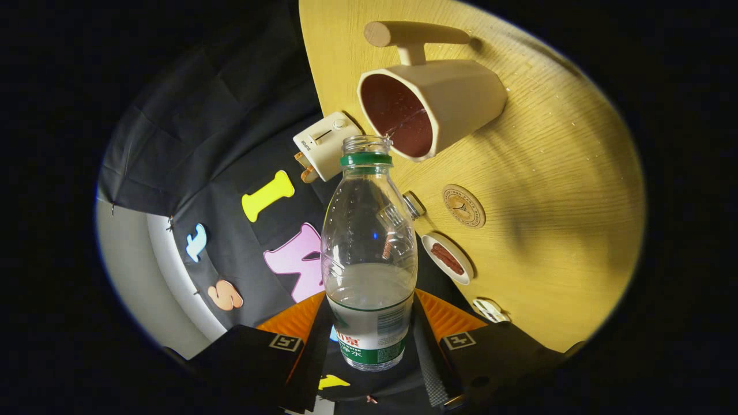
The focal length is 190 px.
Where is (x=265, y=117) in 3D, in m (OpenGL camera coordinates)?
(-0.541, 0.554, -0.697)

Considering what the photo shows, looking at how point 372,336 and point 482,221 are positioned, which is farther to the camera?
point 482,221

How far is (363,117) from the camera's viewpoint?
378 mm

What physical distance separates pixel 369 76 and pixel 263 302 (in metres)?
0.987

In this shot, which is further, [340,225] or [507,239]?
[507,239]

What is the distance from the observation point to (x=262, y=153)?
0.813 metres

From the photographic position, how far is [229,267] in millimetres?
727

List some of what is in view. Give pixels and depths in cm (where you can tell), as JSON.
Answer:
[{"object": "clear plastic bottle", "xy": [369, 253]}, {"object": "yellow wooden table", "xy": [565, 190]}, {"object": "shiny small jar", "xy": [413, 205]}, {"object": "cream cup", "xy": [455, 101], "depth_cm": 8.4}, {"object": "white toaster", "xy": [321, 144], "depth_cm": 41.2}, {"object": "round wooden coaster", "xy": [463, 206], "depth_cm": 29.4}]

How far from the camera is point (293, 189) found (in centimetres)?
76.9

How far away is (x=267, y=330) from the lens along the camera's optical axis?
0.075m

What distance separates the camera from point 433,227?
512 millimetres

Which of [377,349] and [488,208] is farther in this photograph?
[488,208]

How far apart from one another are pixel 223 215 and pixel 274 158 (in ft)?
1.475

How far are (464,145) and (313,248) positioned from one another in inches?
26.82

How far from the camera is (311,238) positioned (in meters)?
0.729

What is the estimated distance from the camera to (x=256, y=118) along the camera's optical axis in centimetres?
67.0

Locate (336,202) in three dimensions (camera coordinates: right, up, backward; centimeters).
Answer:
(-2.2, 0.8, -10.6)

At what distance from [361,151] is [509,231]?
0.817 feet
